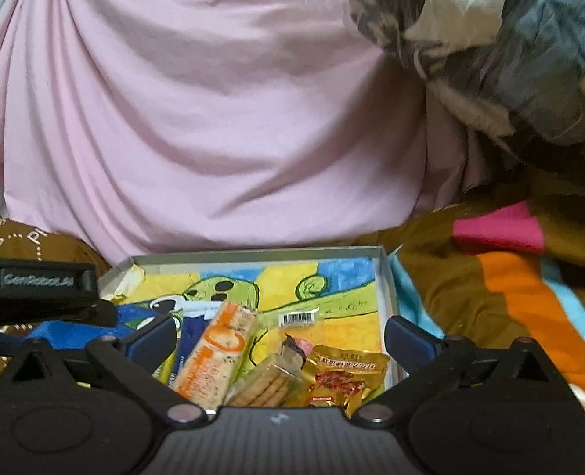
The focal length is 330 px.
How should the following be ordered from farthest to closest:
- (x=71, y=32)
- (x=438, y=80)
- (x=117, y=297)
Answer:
(x=71, y=32) → (x=117, y=297) → (x=438, y=80)

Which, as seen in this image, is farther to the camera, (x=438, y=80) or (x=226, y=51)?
(x=226, y=51)

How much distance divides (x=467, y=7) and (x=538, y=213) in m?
0.21

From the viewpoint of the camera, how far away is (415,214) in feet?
1.42

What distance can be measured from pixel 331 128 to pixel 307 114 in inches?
1.69

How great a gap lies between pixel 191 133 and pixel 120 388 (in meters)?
0.45

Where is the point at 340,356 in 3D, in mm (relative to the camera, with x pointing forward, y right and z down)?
(236, 37, 91)

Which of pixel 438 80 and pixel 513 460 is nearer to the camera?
pixel 513 460

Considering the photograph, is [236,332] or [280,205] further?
[280,205]

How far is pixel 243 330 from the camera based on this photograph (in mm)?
258

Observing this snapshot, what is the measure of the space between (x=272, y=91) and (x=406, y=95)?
215 millimetres

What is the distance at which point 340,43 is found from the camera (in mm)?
452

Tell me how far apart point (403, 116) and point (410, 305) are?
13.12 inches

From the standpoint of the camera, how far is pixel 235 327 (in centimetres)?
25.7

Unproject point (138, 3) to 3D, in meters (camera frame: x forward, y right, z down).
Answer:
(0.429, -0.276, -0.429)

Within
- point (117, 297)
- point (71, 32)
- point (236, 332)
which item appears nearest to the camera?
point (236, 332)

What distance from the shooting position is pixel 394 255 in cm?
32.7

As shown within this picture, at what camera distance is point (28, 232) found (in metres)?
0.35

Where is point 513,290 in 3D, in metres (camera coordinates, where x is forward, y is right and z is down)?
(0.223, 0.184, 0.044)

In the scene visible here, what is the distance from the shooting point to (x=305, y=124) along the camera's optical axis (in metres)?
0.45

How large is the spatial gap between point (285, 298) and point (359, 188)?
0.657 feet

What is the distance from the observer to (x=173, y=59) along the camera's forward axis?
44.7 centimetres

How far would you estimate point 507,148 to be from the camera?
0.33 metres
